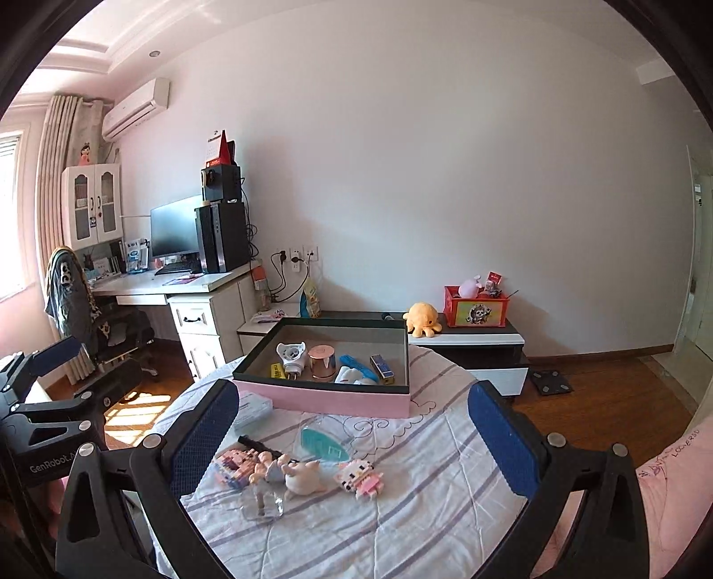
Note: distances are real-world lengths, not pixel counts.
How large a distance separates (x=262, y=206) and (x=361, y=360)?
1.317 metres

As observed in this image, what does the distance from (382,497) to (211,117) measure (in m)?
2.089

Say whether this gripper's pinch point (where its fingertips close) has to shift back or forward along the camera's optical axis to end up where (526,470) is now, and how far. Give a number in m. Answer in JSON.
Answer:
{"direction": "back", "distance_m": 0.072}

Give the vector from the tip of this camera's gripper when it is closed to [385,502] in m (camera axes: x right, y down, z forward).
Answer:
(0.036, 0.179, 0.113)

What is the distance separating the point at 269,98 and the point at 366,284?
4.351 feet

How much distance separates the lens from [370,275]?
5.076 ft

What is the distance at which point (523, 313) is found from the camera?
4.825ft

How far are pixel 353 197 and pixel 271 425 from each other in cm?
131.0

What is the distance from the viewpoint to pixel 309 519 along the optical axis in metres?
0.223

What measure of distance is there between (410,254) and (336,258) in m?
0.418

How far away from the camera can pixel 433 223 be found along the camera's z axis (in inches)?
55.13

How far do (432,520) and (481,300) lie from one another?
1.240 m

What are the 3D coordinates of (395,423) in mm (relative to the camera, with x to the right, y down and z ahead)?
(63, 169, 364)

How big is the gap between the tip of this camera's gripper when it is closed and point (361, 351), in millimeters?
441

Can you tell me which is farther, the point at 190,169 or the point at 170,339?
the point at 170,339

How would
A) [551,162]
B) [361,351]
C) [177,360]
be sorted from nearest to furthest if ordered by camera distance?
[361,351] < [551,162] < [177,360]

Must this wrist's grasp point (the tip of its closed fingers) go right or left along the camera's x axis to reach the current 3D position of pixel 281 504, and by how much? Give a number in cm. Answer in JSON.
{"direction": "left", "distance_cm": 7.8}

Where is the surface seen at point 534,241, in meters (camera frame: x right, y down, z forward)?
(1.076, -0.377, 1.324)

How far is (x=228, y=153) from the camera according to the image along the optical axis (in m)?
1.234

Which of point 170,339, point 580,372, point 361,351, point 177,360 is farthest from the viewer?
point 170,339

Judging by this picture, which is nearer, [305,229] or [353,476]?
[353,476]

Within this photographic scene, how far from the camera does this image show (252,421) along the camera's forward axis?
1.125ft

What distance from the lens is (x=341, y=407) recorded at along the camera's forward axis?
385 mm

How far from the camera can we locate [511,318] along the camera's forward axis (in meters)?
1.494

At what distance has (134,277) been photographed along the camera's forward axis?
5.152 ft

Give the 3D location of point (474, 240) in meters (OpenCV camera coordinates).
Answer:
(0.686, -0.361, 1.390)

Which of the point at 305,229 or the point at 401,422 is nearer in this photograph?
the point at 401,422
